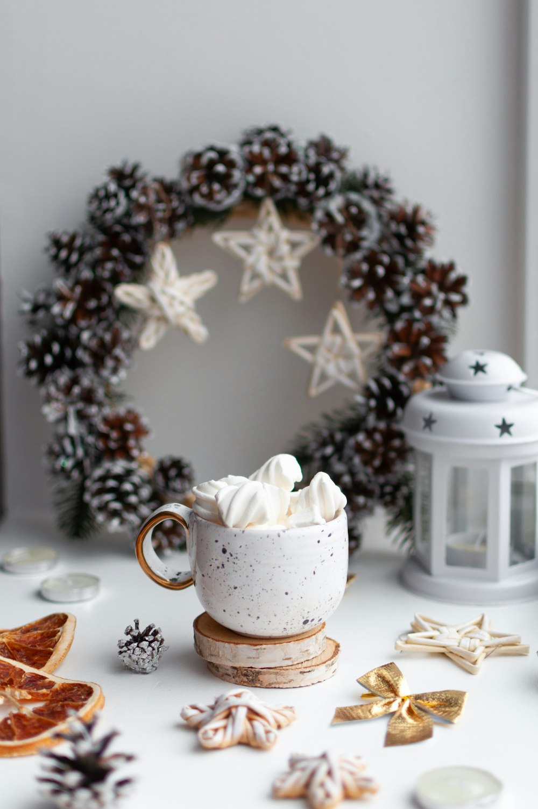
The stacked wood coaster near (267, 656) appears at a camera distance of 68.3 cm.
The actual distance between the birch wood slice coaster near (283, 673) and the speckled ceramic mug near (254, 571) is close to 6.3 cm.
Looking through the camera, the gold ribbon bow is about 66.2 cm away.
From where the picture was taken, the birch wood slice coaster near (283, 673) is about 68.4 cm away.
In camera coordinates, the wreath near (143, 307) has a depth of 91.1 cm.
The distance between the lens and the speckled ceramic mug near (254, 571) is 66.3 cm.
